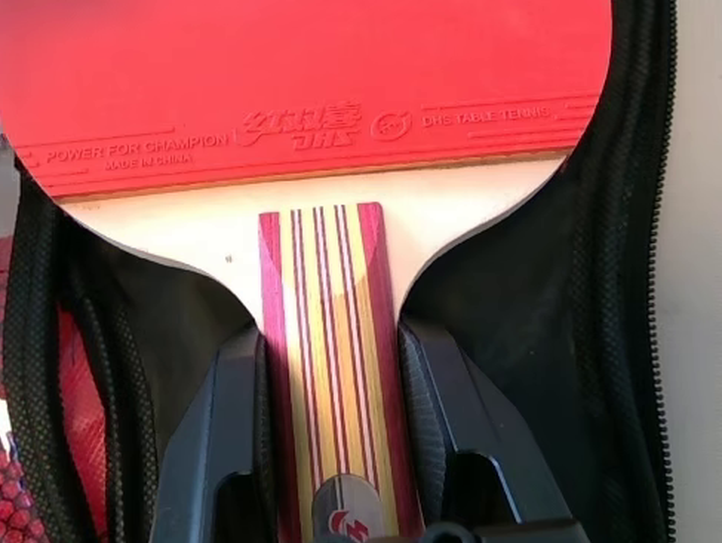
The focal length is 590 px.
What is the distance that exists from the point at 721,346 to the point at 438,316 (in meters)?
0.063

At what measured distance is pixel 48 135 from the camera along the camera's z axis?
12.2cm

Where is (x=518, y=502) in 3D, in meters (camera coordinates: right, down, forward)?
(0.020, 0.029, 0.073)

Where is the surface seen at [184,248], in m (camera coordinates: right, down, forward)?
(-0.037, -0.005, 0.122)

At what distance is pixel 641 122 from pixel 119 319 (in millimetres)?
133

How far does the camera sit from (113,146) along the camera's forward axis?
123 mm

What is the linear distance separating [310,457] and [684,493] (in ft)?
0.272

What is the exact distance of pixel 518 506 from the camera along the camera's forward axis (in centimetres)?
7.3

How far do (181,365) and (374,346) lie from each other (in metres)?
0.051

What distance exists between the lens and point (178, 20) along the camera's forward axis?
125mm

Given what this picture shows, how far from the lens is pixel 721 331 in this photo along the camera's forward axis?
0.134m

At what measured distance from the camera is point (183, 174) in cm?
12.4

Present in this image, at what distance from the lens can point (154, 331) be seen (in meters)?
0.140

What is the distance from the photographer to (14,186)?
0.486ft
